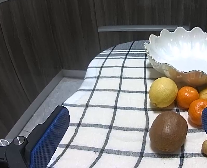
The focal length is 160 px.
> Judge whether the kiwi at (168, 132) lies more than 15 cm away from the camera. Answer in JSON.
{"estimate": true}
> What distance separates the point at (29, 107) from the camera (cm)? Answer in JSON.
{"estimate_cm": 100.0}
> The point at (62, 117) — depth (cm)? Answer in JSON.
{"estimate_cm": 10.4}
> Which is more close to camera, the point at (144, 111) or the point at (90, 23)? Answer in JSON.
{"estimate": "point at (144, 111)"}
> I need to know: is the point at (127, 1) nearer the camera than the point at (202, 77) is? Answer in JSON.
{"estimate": false}
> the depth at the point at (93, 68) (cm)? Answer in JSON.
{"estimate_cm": 47.4}
